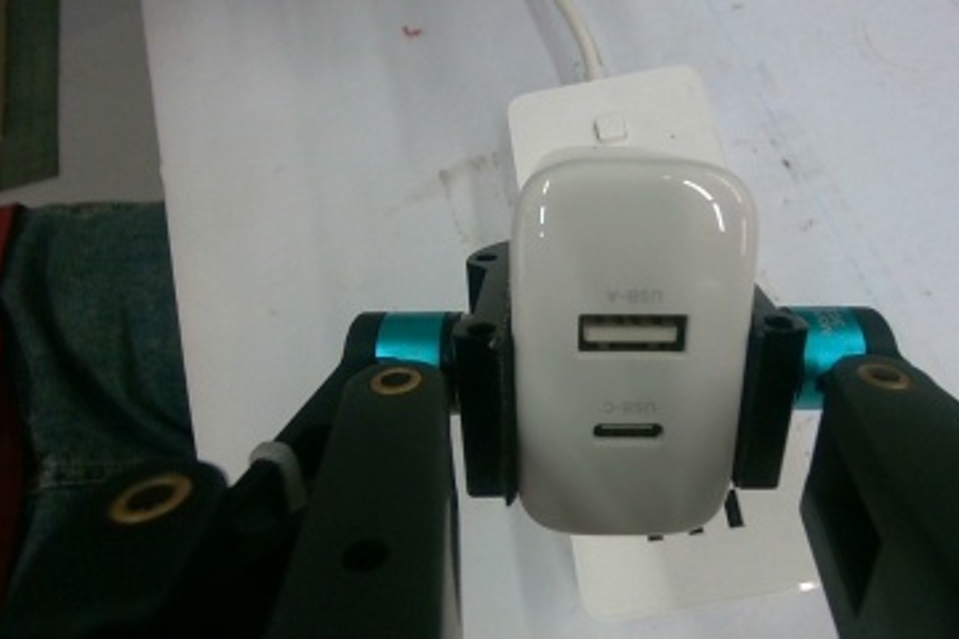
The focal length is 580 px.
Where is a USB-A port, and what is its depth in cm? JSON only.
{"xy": [608, 331], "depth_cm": 8.5}
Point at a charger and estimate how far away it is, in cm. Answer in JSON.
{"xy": [632, 275], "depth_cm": 8.2}
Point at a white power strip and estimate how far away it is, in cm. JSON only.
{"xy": [640, 113], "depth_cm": 24.8}
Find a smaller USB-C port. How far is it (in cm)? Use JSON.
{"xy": [608, 432], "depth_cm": 9.0}
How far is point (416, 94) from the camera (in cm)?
29.8
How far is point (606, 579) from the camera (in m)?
0.196
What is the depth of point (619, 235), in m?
0.081
